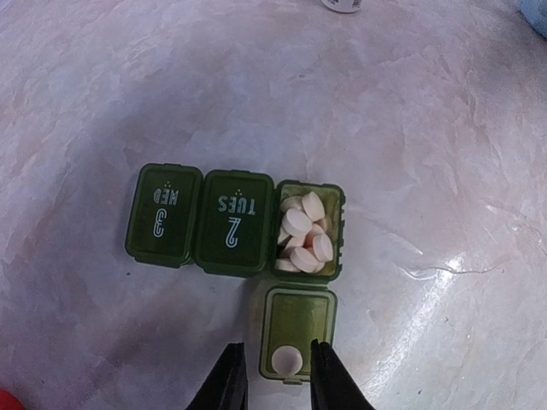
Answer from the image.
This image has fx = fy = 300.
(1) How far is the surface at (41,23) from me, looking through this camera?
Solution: 18.9 cm
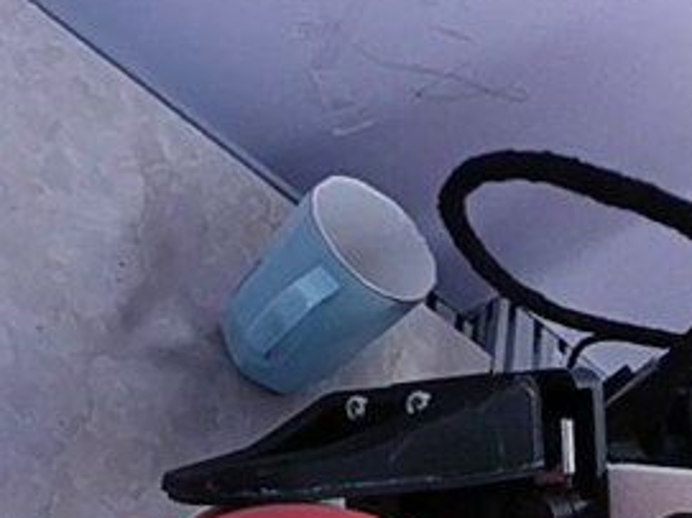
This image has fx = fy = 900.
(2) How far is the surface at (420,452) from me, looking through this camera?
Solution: 18.1 cm
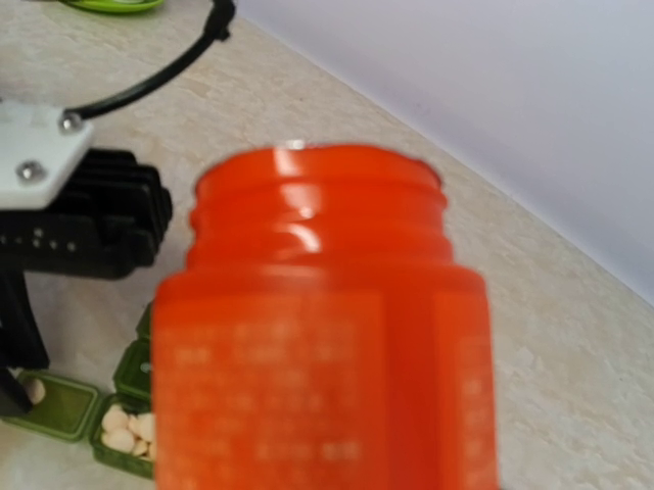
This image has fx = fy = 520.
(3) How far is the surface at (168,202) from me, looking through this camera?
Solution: 15.3 cm
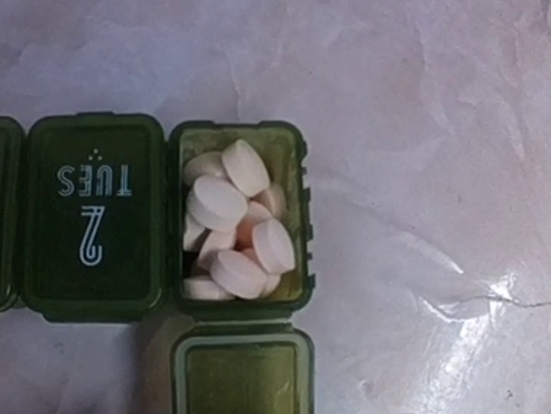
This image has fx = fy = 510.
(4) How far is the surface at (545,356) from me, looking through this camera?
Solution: 12.9 cm
